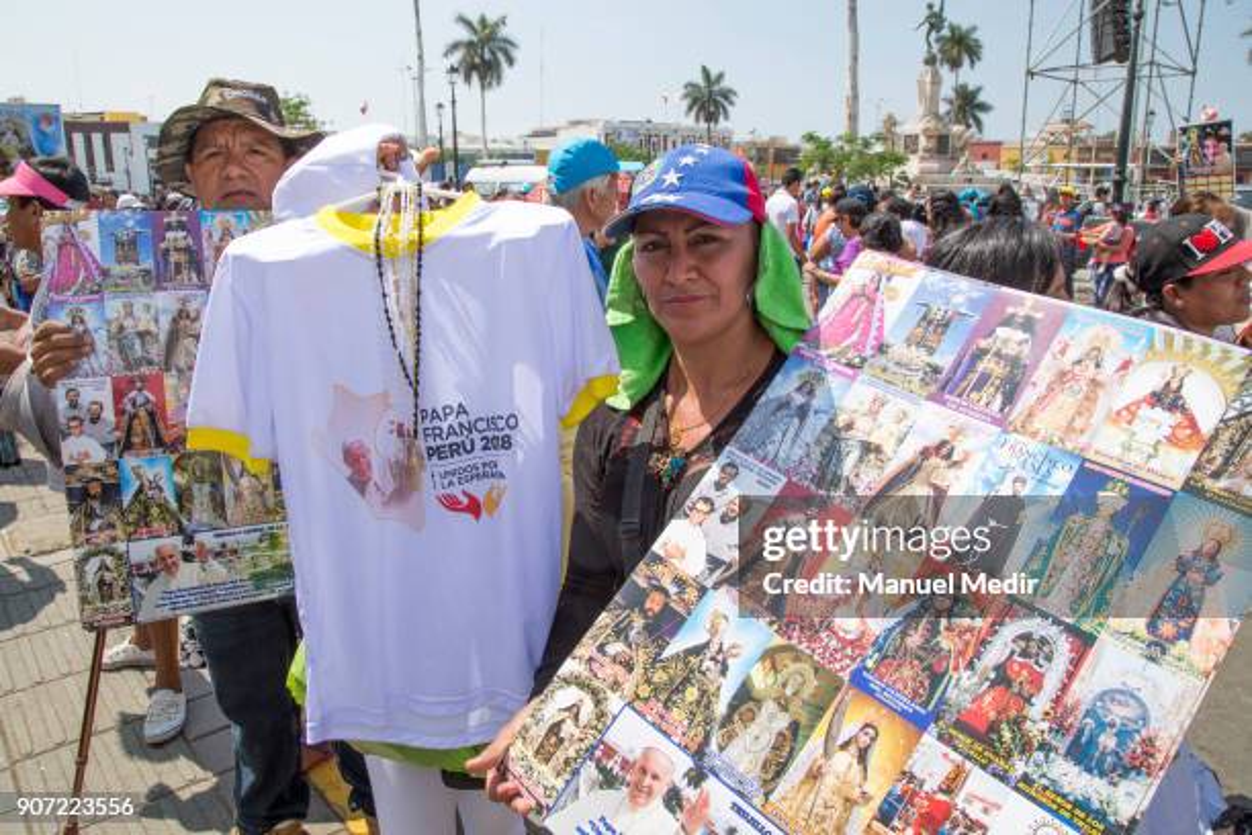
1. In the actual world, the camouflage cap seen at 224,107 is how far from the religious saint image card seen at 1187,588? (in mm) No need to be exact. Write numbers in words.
One thousand five hundred seventy millimetres
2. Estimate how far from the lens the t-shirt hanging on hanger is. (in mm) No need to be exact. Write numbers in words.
One thousand one hundred ninety-eight millimetres
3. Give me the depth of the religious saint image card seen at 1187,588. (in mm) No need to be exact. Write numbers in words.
Eight hundred twenty-eight millimetres
